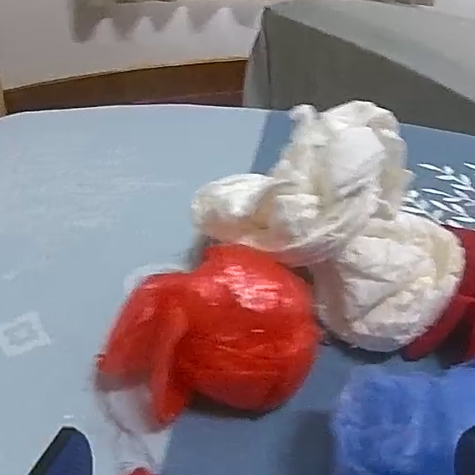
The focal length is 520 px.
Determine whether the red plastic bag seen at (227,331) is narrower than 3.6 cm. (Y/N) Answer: N
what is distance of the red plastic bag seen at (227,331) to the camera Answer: roughly 157 mm
